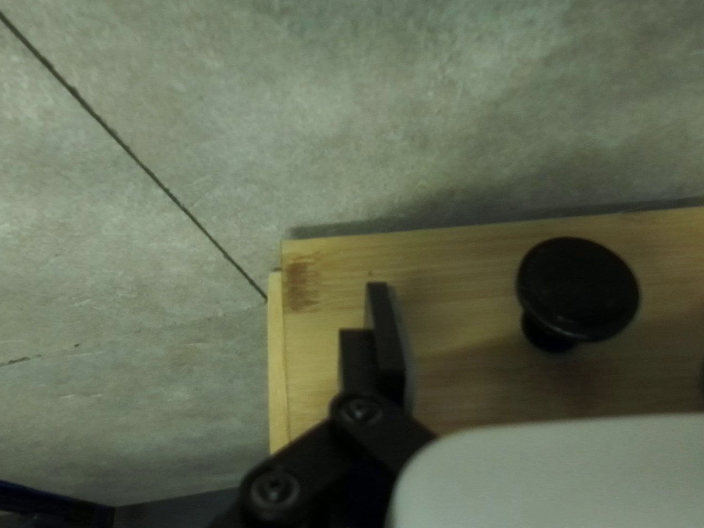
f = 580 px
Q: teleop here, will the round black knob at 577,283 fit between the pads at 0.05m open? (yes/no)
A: Yes.
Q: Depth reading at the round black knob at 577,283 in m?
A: 0.153
